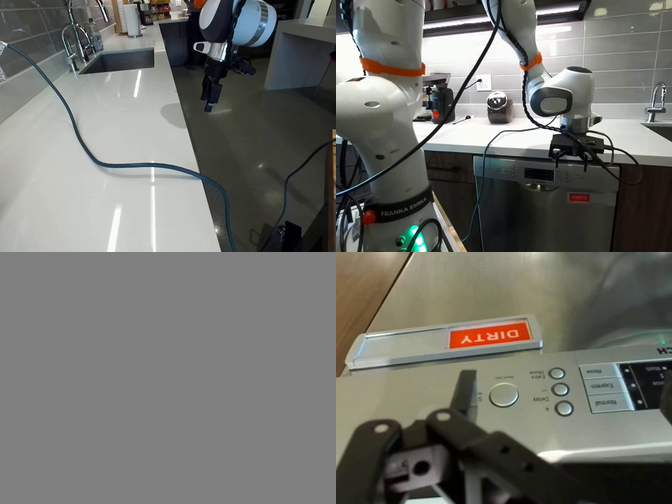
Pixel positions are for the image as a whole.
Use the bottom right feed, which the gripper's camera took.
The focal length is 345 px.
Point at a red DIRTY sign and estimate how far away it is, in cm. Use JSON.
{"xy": [489, 335], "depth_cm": 32.5}
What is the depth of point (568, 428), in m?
0.225
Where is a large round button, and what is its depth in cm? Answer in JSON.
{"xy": [504, 395], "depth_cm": 25.0}
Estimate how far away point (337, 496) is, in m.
0.081
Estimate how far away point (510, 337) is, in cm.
31.9
